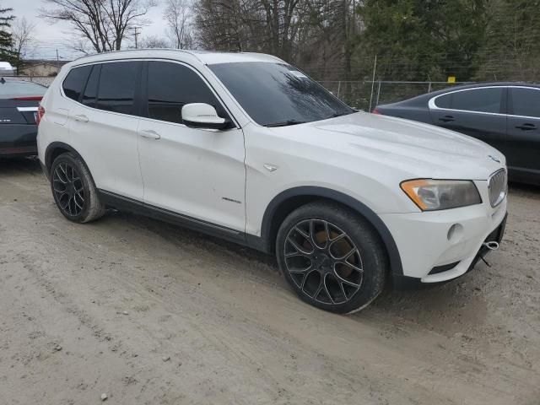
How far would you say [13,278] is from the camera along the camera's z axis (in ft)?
12.1

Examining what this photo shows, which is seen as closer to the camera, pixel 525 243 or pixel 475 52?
pixel 525 243

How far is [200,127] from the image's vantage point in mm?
3365

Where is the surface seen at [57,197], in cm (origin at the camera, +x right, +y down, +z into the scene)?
(-231, -6, 507)

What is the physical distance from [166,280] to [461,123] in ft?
15.5

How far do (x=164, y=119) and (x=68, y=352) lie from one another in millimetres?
1947

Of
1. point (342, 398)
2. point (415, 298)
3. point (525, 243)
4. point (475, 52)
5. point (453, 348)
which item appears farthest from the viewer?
point (475, 52)

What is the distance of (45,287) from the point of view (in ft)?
11.6

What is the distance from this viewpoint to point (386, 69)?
20297 mm

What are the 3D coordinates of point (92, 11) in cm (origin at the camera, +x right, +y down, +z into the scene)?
(-1748, -1881, 4578)

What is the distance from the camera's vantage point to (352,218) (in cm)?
293

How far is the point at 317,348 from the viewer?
9.30ft

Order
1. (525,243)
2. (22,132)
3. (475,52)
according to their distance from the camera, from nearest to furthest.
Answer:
(525,243), (22,132), (475,52)

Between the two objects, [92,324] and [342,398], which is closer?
[342,398]

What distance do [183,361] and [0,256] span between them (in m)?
2.37

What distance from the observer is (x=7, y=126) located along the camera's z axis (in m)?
6.74

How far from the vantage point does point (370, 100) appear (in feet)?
57.0

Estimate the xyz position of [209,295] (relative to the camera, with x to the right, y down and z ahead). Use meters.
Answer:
(-0.45, 0.69, 3.46)

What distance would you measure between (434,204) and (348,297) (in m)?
0.84

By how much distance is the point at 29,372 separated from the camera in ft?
8.56

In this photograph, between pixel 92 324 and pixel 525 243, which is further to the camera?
pixel 525 243

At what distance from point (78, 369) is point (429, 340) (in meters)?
2.12

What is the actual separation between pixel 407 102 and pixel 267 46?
24366mm
